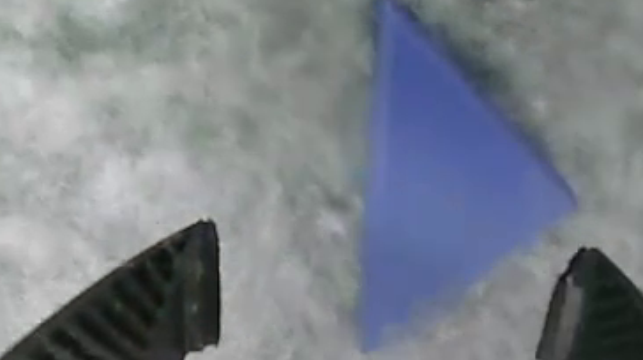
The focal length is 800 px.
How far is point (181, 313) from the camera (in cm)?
11.8
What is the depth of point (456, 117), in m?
0.13
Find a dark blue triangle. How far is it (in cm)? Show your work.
Position in the image: (444, 168)
Edges: (366, 171), (565, 183)
Apparent size = √((565 − 366)² + (183 − 171)²) = 199 px
Real size ≈ 3.4 cm
Distance = focal length × real size / apparent size = 800 × 3.4 / 199 = 13.7 cm
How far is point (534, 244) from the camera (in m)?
0.15
